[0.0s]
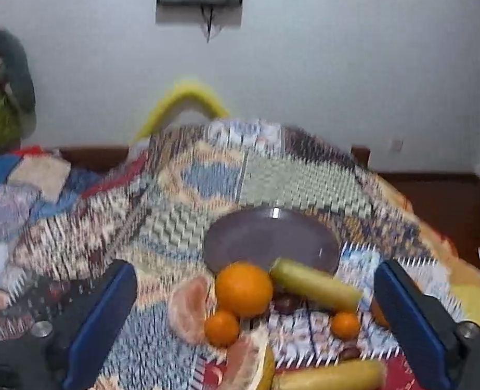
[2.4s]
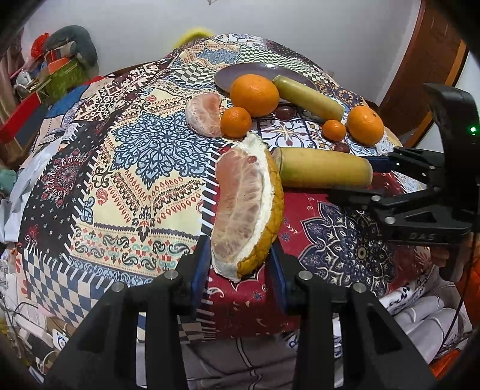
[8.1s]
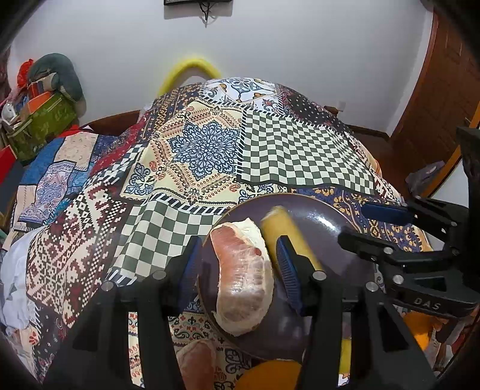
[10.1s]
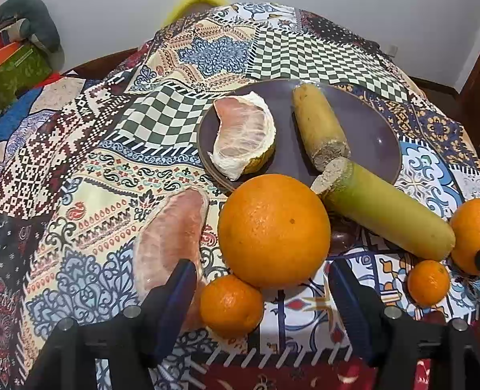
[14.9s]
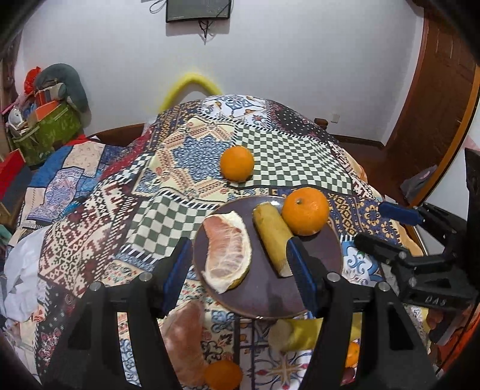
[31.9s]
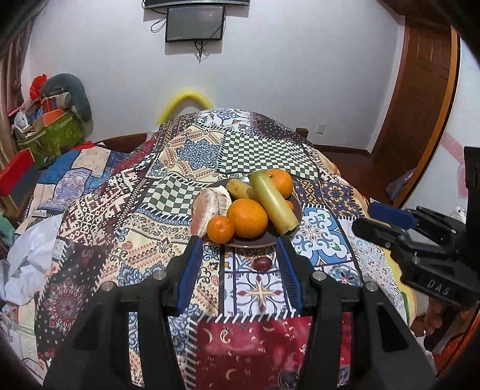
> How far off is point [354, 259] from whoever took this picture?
25.7cm, roughly.
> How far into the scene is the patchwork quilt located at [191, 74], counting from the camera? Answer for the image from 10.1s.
Around 30.8cm.
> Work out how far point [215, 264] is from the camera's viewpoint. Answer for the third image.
About 17.2cm.
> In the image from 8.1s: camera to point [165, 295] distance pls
I'd estimate 6.6cm.
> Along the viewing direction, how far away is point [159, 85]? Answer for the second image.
Roughly 23.9cm from the viewpoint.
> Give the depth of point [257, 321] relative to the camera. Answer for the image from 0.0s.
Estimated at 34.8cm.
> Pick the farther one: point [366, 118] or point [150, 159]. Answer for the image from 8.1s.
Looks like point [366, 118].
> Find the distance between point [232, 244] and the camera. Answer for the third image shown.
Roughly 18.1cm from the viewpoint.
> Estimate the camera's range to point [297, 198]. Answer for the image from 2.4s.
Close to 15.7cm.
